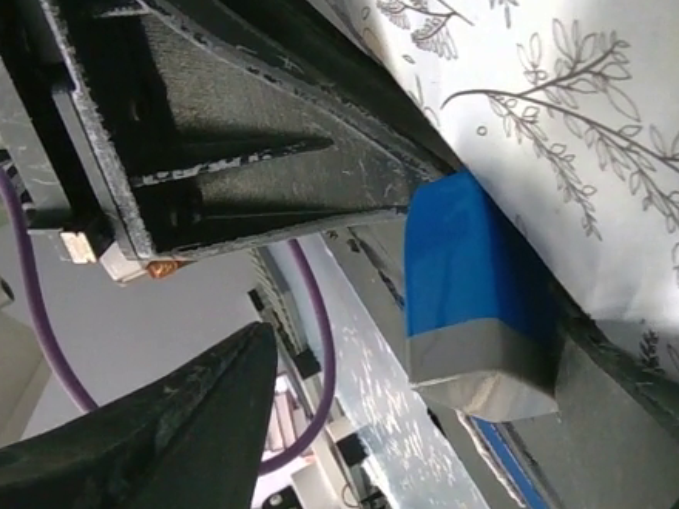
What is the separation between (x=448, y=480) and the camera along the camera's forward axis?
0.320 metres

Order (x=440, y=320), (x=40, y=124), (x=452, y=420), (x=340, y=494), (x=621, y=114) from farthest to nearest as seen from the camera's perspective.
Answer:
(x=340, y=494), (x=452, y=420), (x=40, y=124), (x=440, y=320), (x=621, y=114)

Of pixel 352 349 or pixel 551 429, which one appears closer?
pixel 551 429

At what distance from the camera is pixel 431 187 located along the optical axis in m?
0.152

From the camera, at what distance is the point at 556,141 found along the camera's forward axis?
110mm

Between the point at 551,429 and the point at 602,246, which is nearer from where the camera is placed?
the point at 602,246

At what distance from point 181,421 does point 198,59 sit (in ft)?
0.317

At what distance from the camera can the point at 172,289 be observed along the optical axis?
8.301 feet

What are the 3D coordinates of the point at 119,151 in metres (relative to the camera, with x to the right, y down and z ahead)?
(-0.050, -0.024, 0.161)

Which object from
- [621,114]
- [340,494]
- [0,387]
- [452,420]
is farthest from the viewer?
[340,494]

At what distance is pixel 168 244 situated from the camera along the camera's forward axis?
17.8cm

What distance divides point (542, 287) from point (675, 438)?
0.064 m

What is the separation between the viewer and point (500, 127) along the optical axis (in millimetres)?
126

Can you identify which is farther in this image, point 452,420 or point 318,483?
point 318,483

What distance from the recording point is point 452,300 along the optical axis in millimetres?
133

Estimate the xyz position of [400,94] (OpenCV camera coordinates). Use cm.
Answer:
(1.7, -4.2, 17.6)

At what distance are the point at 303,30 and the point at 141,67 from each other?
0.042 metres

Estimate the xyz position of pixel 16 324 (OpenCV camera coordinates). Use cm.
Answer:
(-41.4, 9.1, 91.3)

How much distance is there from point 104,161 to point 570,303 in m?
0.112

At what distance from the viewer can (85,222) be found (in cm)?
17.6

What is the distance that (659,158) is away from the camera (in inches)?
3.44

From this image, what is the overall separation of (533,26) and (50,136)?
11.9 cm

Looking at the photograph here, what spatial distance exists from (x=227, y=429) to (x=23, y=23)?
0.106 m
